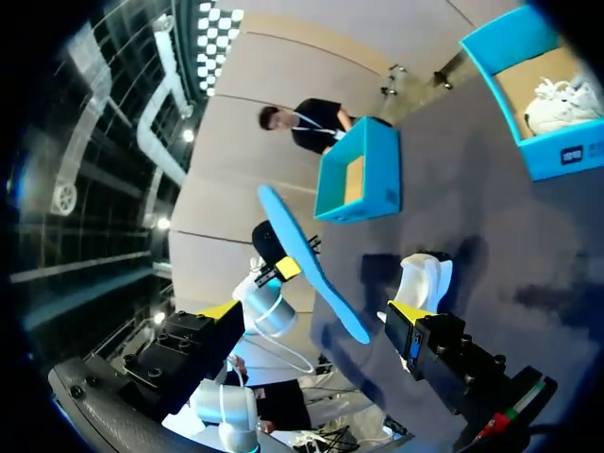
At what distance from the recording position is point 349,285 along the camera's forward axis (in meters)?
0.768

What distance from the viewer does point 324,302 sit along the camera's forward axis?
3.122 ft

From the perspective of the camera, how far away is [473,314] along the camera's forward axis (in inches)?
11.27

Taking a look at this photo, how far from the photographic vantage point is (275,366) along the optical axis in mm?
1793

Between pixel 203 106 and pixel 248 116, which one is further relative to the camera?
pixel 203 106

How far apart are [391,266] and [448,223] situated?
0.753 ft

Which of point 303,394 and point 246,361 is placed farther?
point 246,361

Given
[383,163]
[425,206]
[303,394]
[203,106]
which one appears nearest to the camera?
[425,206]

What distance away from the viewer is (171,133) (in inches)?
163.65

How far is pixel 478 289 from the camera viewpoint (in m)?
0.292

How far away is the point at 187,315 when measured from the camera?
0.230 feet

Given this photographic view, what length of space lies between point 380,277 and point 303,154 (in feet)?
5.531

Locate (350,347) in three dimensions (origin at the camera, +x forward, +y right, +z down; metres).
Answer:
(0.666, 0.135, 0.446)

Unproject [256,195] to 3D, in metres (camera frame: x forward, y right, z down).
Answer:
(1.842, -0.573, -0.351)

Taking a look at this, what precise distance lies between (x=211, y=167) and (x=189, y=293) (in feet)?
4.261

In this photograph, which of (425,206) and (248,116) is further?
(248,116)

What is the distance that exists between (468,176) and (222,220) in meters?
1.767

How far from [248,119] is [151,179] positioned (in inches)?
180.51

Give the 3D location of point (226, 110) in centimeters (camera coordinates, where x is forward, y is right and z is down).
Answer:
(157.4, -89.6, -121.4)

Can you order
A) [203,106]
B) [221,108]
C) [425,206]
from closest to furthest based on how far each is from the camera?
[425,206]
[221,108]
[203,106]

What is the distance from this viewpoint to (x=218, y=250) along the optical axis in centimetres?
161.8

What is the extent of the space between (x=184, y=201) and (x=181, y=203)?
0.033 metres

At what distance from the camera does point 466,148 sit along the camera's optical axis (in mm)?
344
